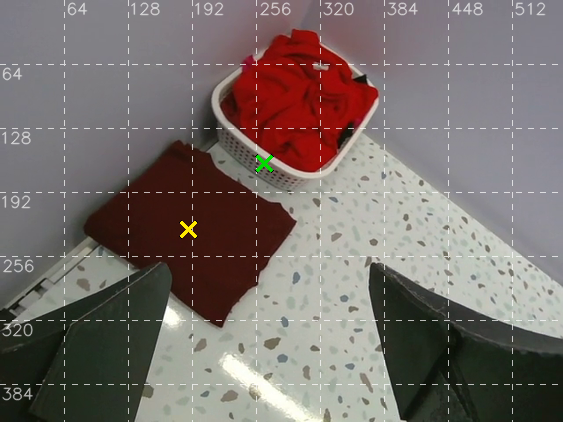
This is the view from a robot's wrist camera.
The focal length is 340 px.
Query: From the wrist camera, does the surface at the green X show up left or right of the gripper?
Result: left
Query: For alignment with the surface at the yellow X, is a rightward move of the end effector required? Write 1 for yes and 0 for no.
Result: 0
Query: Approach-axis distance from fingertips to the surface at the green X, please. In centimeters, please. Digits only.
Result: 36.2
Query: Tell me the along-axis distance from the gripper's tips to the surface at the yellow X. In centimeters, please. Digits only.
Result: 24.1
